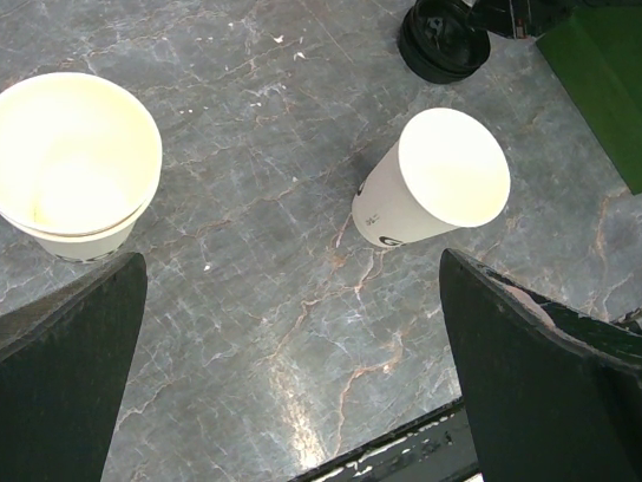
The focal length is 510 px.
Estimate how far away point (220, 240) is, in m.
0.395
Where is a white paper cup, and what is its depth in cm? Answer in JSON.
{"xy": [433, 191], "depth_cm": 34.4}
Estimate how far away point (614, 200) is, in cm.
54.9
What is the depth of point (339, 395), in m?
0.383
